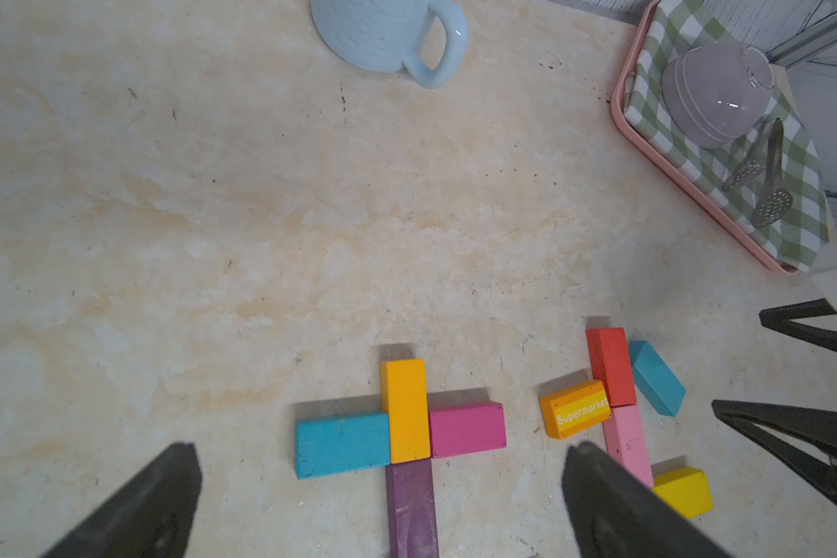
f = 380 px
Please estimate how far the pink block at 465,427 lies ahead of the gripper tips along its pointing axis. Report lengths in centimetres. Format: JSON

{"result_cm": 11.8}

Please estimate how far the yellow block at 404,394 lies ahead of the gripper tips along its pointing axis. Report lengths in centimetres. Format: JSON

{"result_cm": 12.2}

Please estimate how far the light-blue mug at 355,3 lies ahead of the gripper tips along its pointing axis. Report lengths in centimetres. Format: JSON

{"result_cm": 25.2}

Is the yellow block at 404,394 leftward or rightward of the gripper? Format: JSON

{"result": "right"}

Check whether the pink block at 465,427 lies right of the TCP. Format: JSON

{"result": true}

